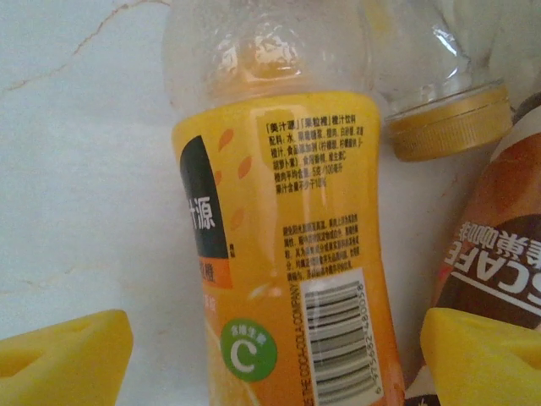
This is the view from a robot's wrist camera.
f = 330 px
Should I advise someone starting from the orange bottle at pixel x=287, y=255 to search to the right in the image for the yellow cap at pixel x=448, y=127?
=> yes
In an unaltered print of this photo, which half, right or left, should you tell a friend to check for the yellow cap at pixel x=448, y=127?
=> right
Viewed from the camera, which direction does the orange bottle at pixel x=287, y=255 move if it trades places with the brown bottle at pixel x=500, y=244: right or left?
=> right
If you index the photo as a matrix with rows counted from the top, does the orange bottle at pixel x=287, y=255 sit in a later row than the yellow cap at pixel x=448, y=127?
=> yes
